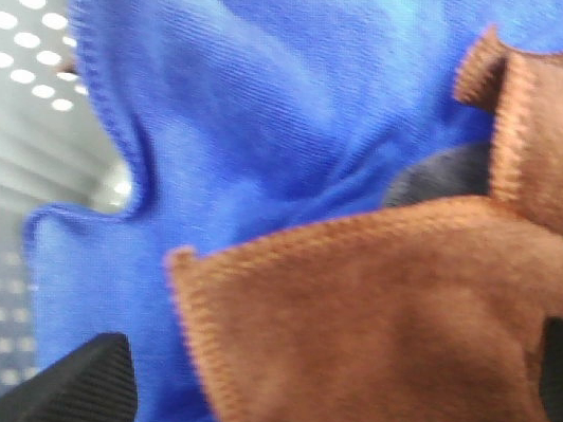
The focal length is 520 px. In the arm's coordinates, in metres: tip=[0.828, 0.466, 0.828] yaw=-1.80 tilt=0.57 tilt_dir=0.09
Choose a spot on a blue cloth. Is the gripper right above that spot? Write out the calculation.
Blue cloth: at (294, 113)
Spot straight below the gripper: (333, 363)
Offset right in the picture ≈ -0.020 m
Offset up in the picture ≈ 0.076 m
Picture right, in the arm's axes = (cos(yaw), sin(yaw)) = (cos(-1.80), sin(-1.80)) = (-0.227, -0.974)
Picture up, in the arm's axes = (-sin(yaw), cos(yaw)) = (0.974, -0.227)
Move = offset right × picture right + offset up × picture up = -0.020 × (-0.227, -0.974) + 0.076 × (0.974, -0.227) = (0.079, 0.002) m
New position = tip + move = (0.828, 0.466) + (0.079, 0.002) = (0.907, 0.468) m
Distance to move = √(0.079² + 0.002²) = 0.079 m
Lined up (within 0.02 m)? 0.079 ≥ 0.02, so no
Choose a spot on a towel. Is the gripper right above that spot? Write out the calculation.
Towel: at (420, 346)
Spot straight below the gripper: (333, 363)
Offset right in the picture ≈ 0.019 m
Offset up in the picture ≈ 0.005 m
Picture right, in the arm's axes = (cos(yaw), sin(yaw)) = (cos(-1.80), sin(-1.80)) = (-0.227, -0.974)
Picture up, in the arm's axes = (-sin(yaw), cos(yaw)) = (0.974, -0.227)
Move = offset right × picture right + offset up × picture up = 0.019 × (-0.227, -0.974) + 0.005 × (0.974, -0.227) = (0.001, -0.020) m
New position = tip + move = (0.828, 0.466) + (0.001, -0.020) = (0.829, 0.446) m
Distance to move = √(0.001² + (-0.020)²) = 0.02002 m
Lined up (within 0.02 m)? 0.02002 ≥ 0.02, so no
